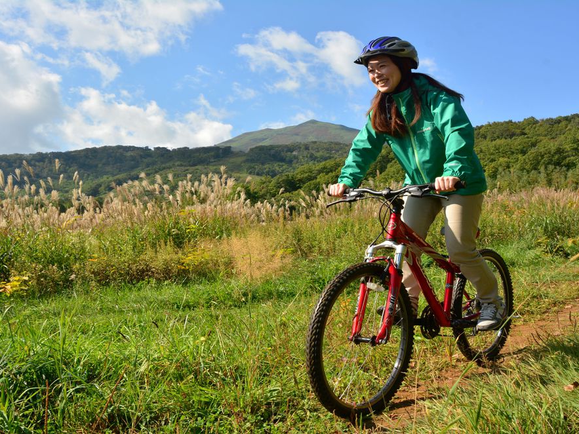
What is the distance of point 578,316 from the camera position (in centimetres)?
402

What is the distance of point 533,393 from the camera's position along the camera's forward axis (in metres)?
2.19

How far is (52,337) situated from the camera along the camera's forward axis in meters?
2.83

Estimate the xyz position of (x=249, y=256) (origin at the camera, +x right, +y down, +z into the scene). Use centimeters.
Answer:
(-56, 55, 652)

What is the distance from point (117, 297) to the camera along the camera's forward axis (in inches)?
225

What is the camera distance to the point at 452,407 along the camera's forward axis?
7.07ft

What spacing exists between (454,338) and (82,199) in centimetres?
751

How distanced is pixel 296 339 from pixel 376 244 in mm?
933

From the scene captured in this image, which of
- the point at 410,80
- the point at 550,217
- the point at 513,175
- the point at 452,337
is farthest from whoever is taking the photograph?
the point at 513,175

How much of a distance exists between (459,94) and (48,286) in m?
5.56

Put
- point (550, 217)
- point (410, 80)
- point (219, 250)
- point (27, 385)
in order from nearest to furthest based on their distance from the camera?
point (27, 385) < point (410, 80) < point (219, 250) < point (550, 217)

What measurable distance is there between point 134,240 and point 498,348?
5.53 m

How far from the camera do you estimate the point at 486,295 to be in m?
3.18

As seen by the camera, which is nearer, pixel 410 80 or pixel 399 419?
pixel 399 419

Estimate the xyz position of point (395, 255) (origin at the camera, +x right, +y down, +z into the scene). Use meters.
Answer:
(0.58, 0.21, 2.61)

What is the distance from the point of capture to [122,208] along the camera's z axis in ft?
26.6

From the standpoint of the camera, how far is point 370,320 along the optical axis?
2615mm

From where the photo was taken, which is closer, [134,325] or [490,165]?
[134,325]

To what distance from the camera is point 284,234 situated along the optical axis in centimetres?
805

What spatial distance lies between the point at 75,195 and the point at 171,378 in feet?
23.8

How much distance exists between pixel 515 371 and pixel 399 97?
1.69m

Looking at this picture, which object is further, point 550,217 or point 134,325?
point 550,217

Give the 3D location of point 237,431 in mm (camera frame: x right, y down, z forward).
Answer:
(-255, 1051, 2310)
